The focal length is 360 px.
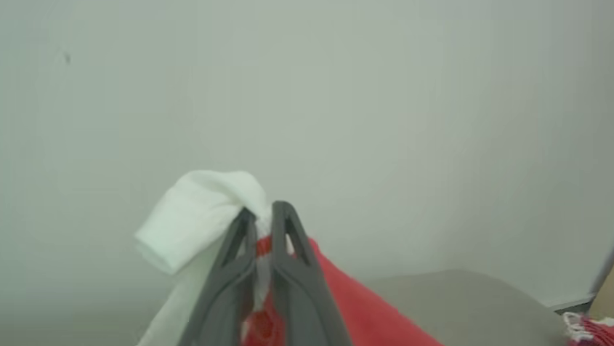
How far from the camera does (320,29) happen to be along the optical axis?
524 mm

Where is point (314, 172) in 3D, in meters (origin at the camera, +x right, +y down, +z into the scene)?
(0.012, -0.001, 0.594)

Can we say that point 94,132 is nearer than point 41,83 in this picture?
No

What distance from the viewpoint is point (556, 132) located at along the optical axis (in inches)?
33.18

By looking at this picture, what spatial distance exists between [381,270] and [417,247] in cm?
9.4

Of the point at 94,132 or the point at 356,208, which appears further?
the point at 356,208

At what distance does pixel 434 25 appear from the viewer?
2.000 feet

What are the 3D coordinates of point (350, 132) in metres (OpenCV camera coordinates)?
(0.070, -0.066, 0.601)

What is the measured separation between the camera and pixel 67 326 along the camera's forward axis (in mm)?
307

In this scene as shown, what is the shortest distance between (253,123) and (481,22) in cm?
43.0

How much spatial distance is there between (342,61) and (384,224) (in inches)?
12.66

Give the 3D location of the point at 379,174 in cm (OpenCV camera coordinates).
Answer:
(12.8, 0.4, 65.8)

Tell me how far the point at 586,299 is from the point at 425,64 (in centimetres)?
109.7

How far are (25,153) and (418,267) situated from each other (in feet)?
2.445

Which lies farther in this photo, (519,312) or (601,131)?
(601,131)

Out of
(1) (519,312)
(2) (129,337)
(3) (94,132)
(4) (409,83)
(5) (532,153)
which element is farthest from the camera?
(5) (532,153)

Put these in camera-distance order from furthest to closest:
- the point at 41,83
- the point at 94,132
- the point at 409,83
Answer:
1. the point at 409,83
2. the point at 94,132
3. the point at 41,83

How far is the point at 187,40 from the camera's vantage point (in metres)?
0.444

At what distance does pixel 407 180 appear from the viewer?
2.270 ft

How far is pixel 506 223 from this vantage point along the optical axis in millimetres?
877

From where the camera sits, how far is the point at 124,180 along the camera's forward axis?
0.455 meters

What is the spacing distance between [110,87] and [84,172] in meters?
0.116

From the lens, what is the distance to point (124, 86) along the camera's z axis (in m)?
0.423
